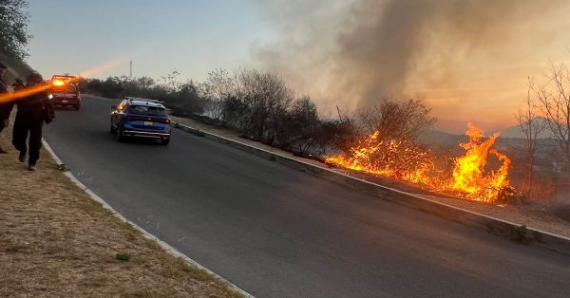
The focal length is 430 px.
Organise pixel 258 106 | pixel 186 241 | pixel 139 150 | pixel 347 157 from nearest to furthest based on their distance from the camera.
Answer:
pixel 186 241, pixel 139 150, pixel 347 157, pixel 258 106

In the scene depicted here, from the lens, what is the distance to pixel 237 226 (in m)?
7.01

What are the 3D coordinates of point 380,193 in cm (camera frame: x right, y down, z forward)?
(241, 112, 1093)

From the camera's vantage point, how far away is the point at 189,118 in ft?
97.8

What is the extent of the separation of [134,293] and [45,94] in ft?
21.5

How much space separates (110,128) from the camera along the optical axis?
770 inches

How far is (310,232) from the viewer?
23.0 ft

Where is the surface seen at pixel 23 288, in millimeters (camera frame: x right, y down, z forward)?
(-2137, 1136, 3535)

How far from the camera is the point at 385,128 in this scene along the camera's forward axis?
18.4 m

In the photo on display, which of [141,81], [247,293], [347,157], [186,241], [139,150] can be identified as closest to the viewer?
[247,293]

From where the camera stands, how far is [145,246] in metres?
5.15

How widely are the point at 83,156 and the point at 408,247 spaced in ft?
30.5

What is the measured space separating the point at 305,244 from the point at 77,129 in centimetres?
1484

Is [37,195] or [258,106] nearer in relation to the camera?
[37,195]

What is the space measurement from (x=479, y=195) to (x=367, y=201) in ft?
11.8

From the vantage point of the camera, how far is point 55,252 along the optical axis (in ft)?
14.4

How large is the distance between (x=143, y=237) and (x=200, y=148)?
11098 mm

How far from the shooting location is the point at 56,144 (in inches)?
527

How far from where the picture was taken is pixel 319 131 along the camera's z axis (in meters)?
22.0

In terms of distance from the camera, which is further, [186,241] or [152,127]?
[152,127]

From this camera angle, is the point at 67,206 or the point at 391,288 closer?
the point at 391,288

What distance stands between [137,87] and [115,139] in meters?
50.6

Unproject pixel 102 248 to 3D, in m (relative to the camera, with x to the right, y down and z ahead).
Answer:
(-2.00, 1.09, 4.74)
